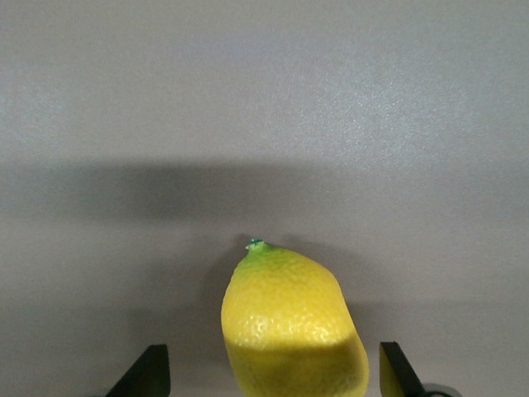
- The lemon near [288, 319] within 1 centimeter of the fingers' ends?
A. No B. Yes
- A. No
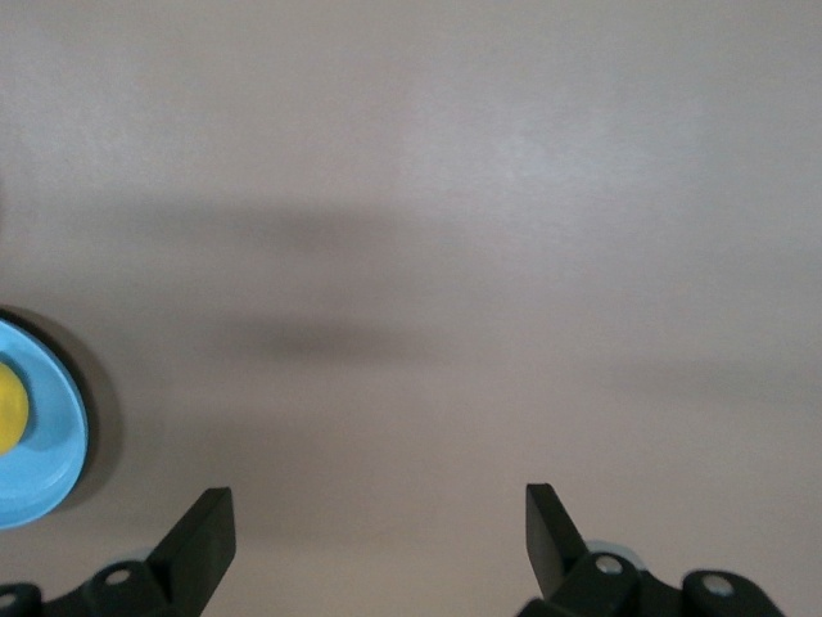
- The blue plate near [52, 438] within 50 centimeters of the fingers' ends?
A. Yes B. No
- A. Yes
